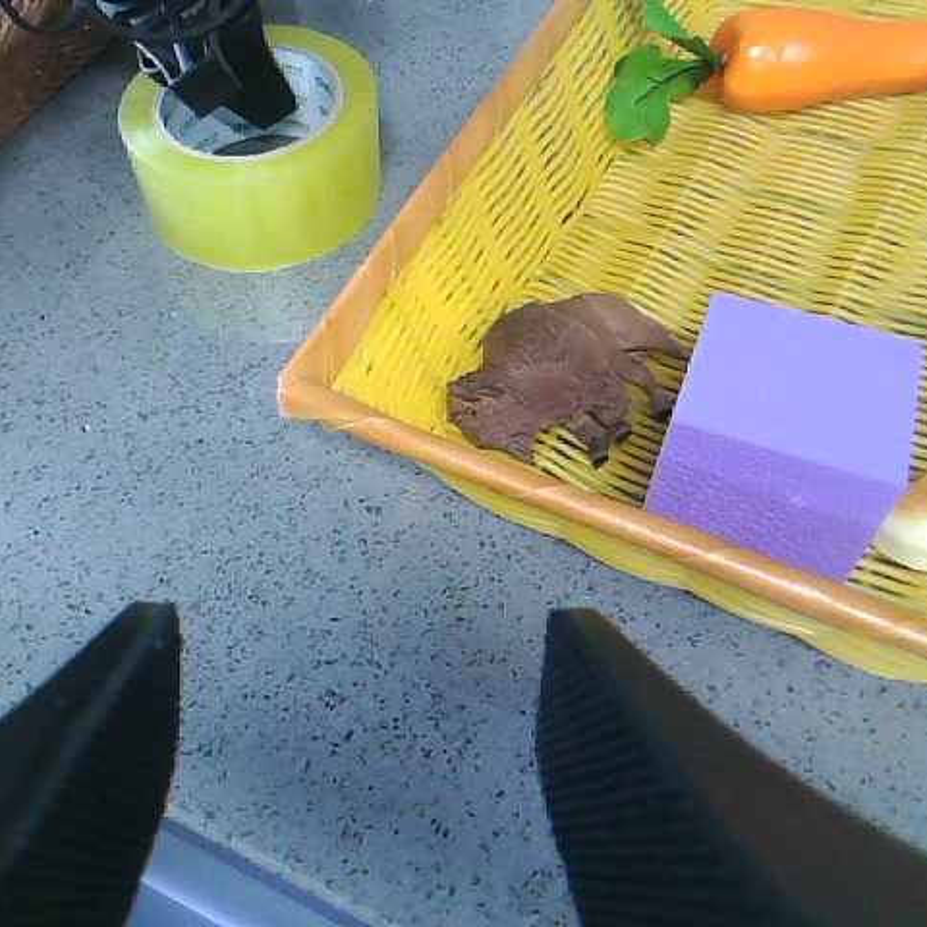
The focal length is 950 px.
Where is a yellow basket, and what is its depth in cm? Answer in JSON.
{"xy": [842, 211], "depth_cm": 40.2}
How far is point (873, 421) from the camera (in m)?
0.26
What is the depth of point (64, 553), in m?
0.34
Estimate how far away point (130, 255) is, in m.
0.42
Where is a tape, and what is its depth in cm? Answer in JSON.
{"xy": [242, 197], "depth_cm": 38.5}
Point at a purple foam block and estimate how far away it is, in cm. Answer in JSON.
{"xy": [786, 445], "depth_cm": 25.7}
